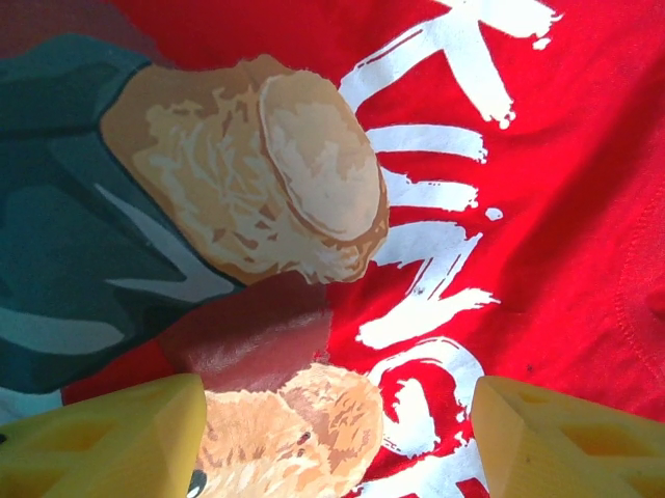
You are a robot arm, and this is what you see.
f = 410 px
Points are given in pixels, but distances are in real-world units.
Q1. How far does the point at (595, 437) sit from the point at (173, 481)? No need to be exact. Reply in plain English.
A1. As the crow flies, the point at (173, 481) to the point at (595, 437) is 3 inches.

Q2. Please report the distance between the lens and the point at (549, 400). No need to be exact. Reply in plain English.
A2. Looking through the camera, the point at (549, 400) is about 3 inches away.

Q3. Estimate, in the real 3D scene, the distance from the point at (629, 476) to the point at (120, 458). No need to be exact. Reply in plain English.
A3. In the real scene, the point at (629, 476) and the point at (120, 458) are separated by 3 inches, point to point.

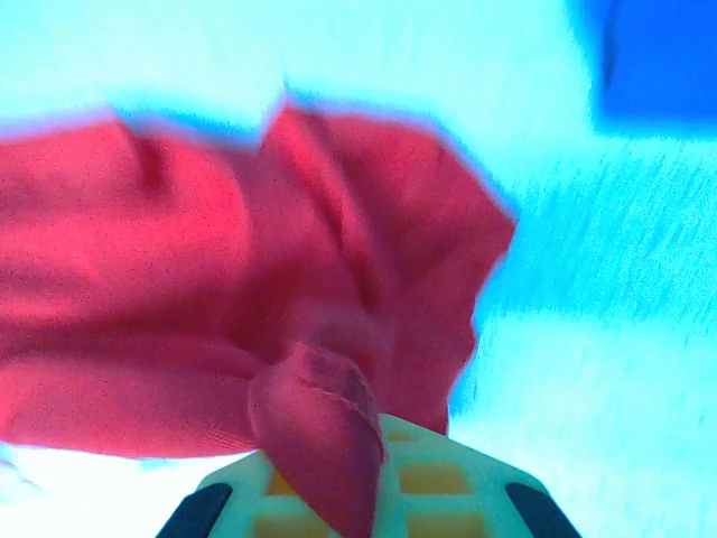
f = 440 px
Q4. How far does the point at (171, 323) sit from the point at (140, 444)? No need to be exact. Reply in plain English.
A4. As the crow flies, the point at (140, 444) to the point at (171, 323) is 3 inches.

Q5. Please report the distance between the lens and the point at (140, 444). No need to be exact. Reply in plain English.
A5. Looking through the camera, the point at (140, 444) is about 8 inches away.

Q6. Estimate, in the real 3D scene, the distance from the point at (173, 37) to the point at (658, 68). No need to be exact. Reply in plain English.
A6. In the real scene, the point at (173, 37) and the point at (658, 68) are separated by 13 inches, point to point.

